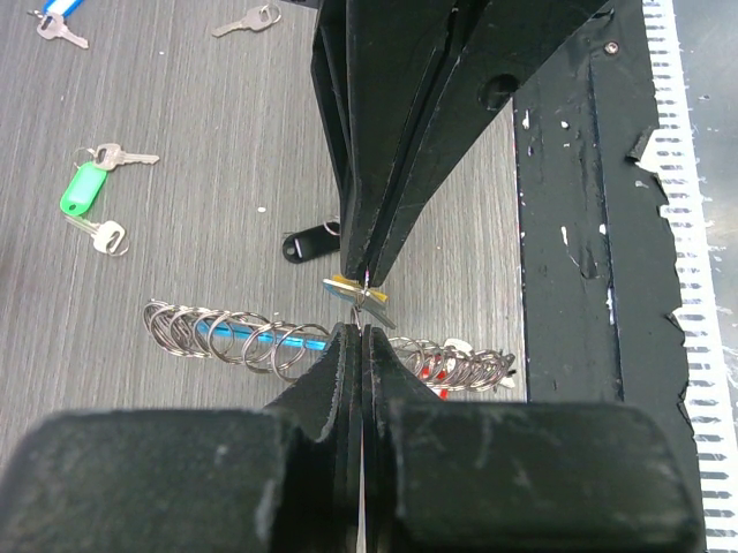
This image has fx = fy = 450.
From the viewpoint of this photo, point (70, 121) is 0.371 meters away.
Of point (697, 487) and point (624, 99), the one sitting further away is point (624, 99).
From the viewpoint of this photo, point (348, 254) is 0.147 meters away.
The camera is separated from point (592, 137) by 0.337 meters.
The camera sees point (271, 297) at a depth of 0.325 meters.
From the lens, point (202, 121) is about 0.362 meters away.
